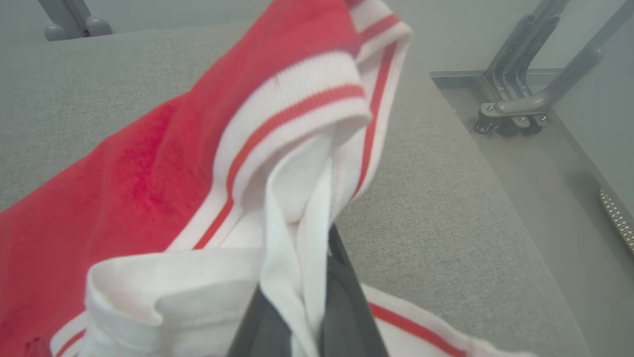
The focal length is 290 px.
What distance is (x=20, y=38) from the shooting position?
49.9 cm

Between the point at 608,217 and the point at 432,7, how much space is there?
2.057 ft

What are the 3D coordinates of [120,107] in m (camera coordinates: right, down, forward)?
(-0.160, -0.058, 0.224)

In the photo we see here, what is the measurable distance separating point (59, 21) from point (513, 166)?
1.036 meters

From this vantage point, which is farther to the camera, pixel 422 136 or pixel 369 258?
pixel 422 136

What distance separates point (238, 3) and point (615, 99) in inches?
31.49

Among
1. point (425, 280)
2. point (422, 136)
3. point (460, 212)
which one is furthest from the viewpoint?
point (422, 136)

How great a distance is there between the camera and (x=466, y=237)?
0.201 metres

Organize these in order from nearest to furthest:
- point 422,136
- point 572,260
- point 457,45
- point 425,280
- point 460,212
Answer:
point 425,280 → point 460,212 → point 422,136 → point 572,260 → point 457,45

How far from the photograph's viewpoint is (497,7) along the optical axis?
24.55 inches

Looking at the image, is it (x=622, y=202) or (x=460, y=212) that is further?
(x=622, y=202)

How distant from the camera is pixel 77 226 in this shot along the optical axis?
153 millimetres

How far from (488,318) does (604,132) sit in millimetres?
716

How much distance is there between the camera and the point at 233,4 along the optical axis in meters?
0.545

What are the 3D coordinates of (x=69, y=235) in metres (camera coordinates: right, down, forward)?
(-0.138, 0.032, 0.152)

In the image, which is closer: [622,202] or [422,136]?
[422,136]

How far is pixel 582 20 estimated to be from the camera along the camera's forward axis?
0.659 meters

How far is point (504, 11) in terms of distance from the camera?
2.087 feet

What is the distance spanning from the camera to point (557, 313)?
0.591 feet

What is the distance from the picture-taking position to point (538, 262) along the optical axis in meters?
0.198

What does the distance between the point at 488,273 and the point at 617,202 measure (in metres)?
0.690

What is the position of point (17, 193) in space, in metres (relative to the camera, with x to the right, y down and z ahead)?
(-0.197, 0.010, 0.174)

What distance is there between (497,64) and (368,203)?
761 mm
